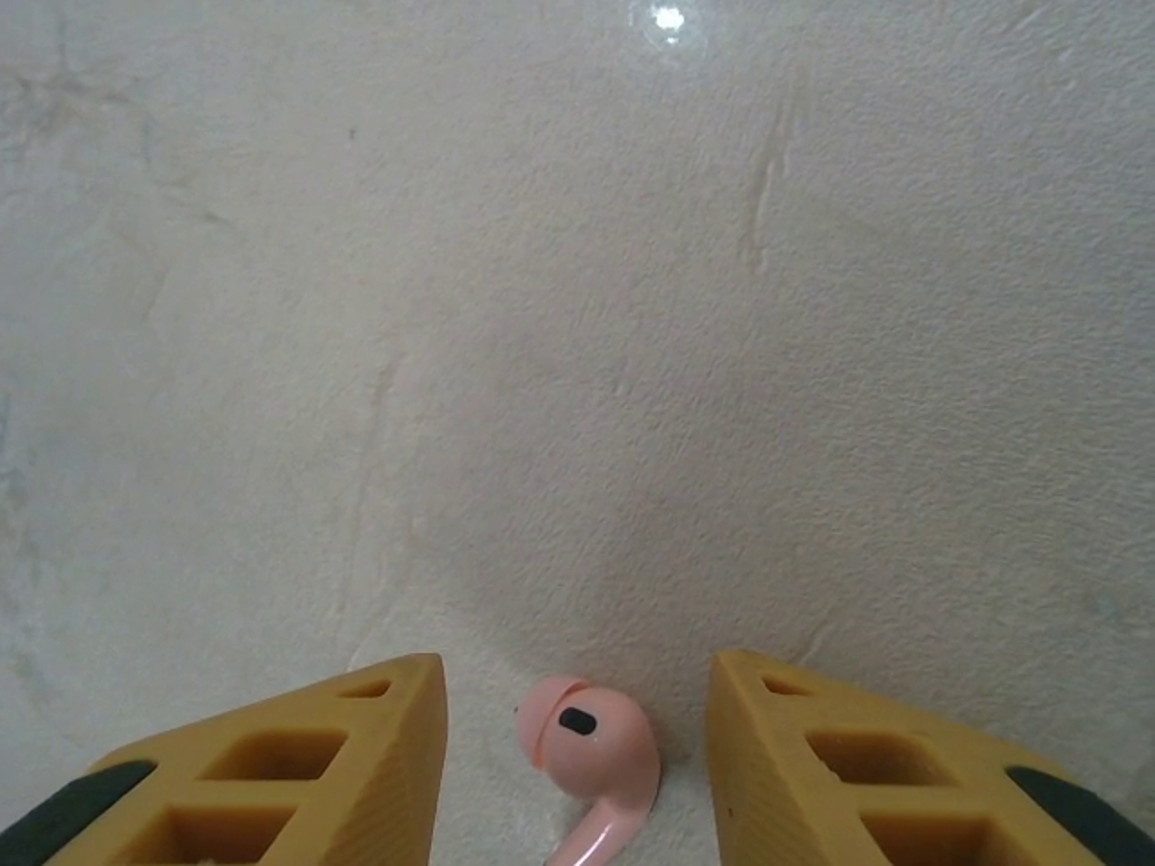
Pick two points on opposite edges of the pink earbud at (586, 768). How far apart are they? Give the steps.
Physical span ≈ 1.5 cm
Endpoints: (548, 778), (657, 752)
Span in pixels = √((657 − 548)² + (778 − 752)²) = 112 px
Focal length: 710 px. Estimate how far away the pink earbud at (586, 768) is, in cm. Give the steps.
Distance from the camera = focal length × physical span / span in pixels = 710 × 1.5 / 112 = 9.5 cm
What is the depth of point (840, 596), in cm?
9.1
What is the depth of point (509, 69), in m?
0.124
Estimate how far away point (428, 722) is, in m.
0.084
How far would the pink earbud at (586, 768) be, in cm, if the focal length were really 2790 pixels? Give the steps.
Distance from the camera = focal length × physical span / span in pixels = 2790 × 1.5 / 112 = 37.4 cm
